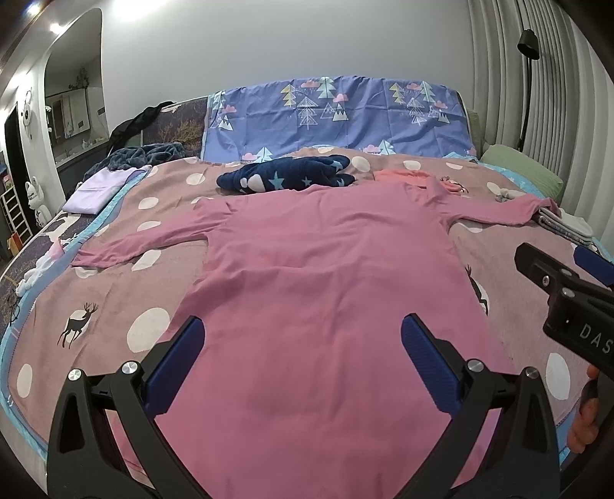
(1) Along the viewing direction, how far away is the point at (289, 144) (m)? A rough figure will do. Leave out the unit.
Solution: 1.08
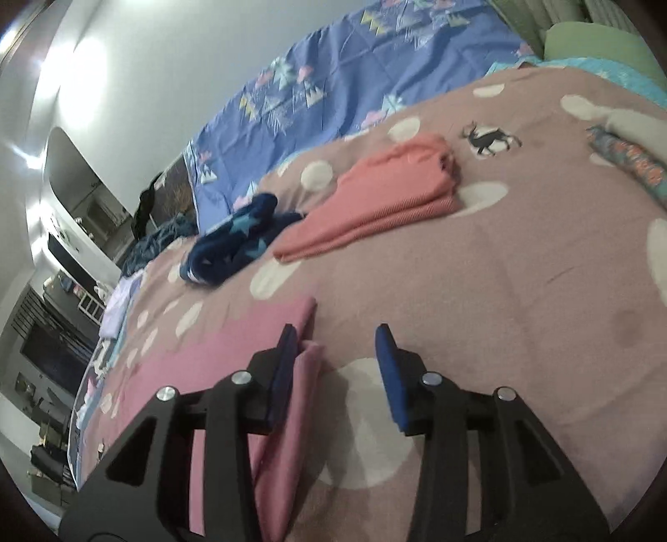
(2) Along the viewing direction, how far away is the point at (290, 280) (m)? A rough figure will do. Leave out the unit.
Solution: 0.23
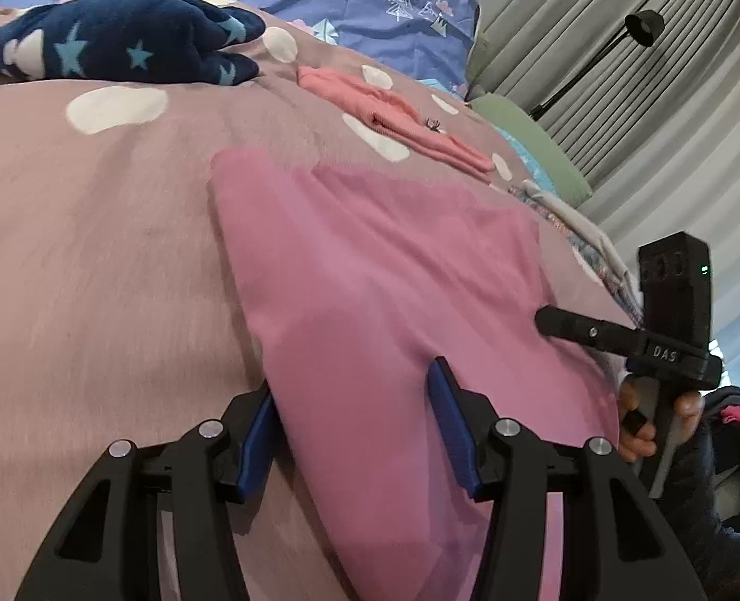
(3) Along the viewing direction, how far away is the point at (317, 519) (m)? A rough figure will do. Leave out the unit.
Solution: 0.09
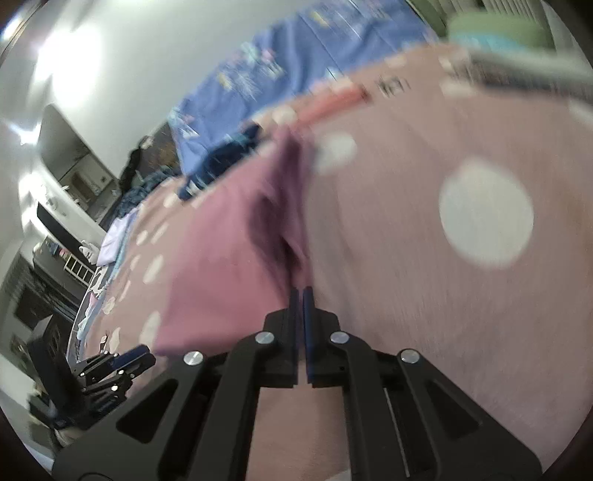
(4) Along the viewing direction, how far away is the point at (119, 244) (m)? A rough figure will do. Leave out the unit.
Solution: 0.81
